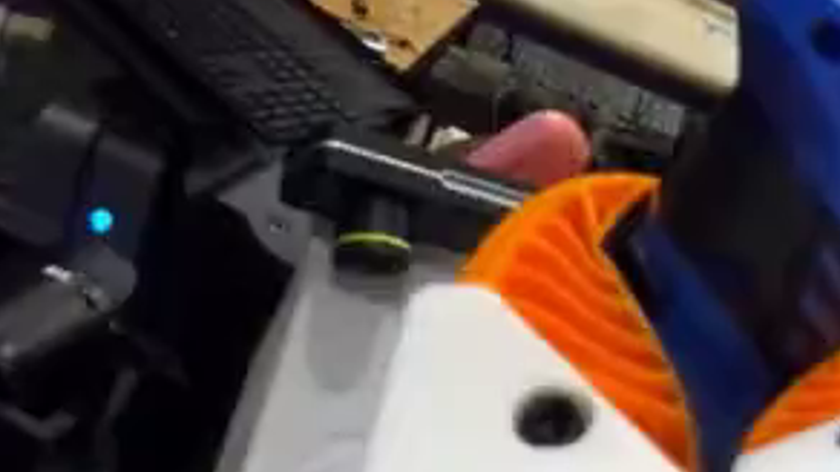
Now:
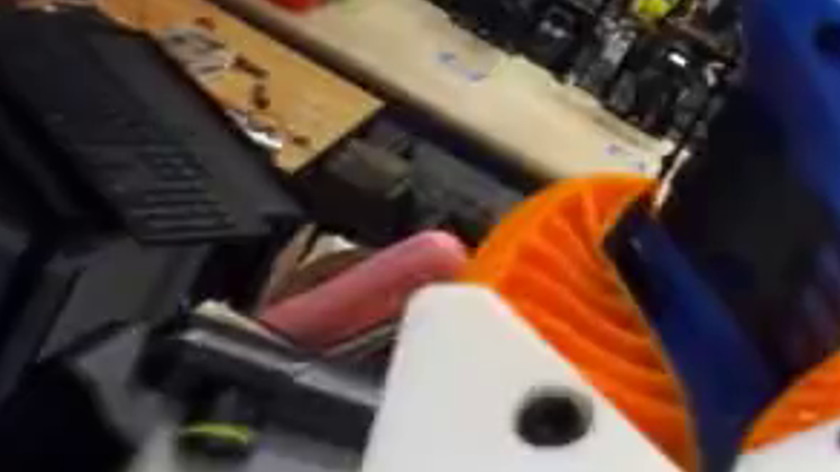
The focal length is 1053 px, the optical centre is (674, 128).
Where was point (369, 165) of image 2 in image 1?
[473, 70]
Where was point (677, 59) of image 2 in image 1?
out of view
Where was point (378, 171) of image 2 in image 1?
[482, 75]
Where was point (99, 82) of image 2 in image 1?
out of view
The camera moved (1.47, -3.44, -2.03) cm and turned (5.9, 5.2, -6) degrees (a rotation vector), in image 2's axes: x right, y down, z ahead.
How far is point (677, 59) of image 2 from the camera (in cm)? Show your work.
Match in image 1: out of view, so can't triangulate
Estimated depth ~ 428.0 cm
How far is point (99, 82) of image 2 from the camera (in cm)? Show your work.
Match in image 1: out of view, so can't triangulate
Estimated depth ~ 108.8 cm
